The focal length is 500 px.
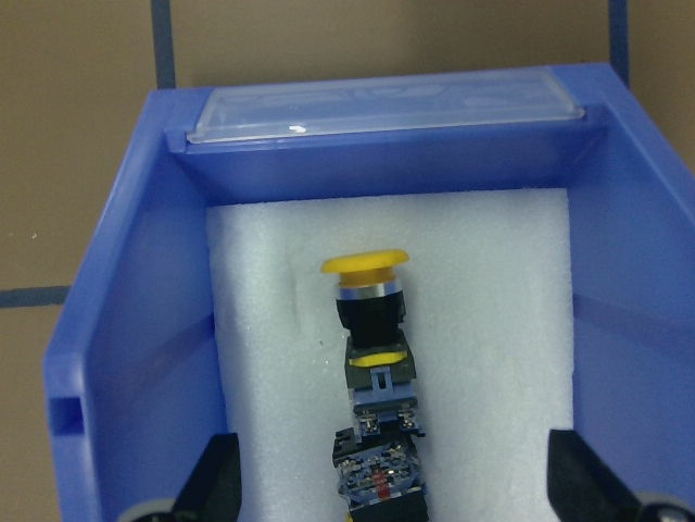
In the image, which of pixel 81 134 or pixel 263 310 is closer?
pixel 263 310

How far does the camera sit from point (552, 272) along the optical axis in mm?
235

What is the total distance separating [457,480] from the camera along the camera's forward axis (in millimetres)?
240

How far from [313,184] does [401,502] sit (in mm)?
141

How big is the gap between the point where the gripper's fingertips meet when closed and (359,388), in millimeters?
47

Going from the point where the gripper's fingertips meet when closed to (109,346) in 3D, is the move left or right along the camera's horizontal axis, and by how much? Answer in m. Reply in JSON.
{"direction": "left", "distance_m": 0.082}

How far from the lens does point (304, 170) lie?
21.3 centimetres

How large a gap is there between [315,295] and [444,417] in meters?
0.08

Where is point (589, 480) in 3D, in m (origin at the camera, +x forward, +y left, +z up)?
(0.119, -0.056, -0.051)

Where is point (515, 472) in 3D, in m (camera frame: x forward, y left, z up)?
(0.239, -0.078, -0.099)

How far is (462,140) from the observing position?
0.20 m

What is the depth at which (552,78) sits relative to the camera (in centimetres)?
20.7

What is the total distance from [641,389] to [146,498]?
0.18m

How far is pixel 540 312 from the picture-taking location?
0.773 feet

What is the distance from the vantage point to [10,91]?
25.8 centimetres

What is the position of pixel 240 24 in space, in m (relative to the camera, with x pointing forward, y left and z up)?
(0.257, 0.056, 0.122)

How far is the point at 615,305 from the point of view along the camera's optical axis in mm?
199

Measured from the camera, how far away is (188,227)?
213 mm

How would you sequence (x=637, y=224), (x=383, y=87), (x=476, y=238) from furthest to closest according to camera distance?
(x=476, y=238)
(x=383, y=87)
(x=637, y=224)

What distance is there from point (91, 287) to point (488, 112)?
6.06 inches

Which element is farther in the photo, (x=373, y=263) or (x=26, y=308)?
(x=26, y=308)

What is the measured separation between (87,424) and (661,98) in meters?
0.29

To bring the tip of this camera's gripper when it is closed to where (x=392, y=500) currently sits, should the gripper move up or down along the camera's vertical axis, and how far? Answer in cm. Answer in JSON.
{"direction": "down", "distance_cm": 4.2}

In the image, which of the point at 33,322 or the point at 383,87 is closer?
the point at 383,87

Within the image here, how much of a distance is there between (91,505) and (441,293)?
159 millimetres

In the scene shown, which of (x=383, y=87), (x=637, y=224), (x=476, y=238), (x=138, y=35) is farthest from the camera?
(x=138, y=35)

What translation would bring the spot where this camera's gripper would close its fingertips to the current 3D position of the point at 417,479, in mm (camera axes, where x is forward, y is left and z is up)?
(52, -16, -33)
